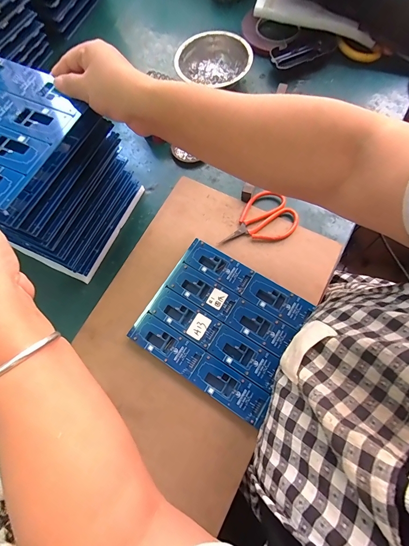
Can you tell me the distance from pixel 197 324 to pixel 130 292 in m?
0.106

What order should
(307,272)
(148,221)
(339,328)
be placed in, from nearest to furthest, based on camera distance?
1. (339,328)
2. (307,272)
3. (148,221)

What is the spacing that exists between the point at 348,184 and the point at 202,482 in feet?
1.117

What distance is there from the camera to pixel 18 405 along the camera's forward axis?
184mm

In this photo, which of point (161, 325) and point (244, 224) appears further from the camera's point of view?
point (244, 224)

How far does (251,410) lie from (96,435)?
186 mm

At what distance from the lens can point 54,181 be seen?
0.325 metres

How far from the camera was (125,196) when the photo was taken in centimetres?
41.8

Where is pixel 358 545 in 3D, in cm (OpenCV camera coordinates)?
(8.3, 14.7, 15.3)

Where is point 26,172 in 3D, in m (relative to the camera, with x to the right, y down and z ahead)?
(-0.169, -0.095, 0.269)

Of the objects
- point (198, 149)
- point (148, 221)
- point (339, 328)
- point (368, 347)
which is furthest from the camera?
point (148, 221)

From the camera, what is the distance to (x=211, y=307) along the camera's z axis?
0.367 m

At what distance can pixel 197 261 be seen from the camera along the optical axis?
0.390 m

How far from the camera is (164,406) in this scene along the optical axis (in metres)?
0.351

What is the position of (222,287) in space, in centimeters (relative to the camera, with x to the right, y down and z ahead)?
(2.3, 1.9, 37.5)

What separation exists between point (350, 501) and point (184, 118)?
314 millimetres

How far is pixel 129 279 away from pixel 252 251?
0.588 feet

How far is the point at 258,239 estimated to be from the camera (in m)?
0.403

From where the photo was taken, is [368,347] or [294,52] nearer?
[368,347]

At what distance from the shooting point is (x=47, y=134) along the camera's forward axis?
28.6 centimetres

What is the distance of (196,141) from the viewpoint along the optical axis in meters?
0.282

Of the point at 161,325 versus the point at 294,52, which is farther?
the point at 294,52

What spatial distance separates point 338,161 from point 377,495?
0.230 m
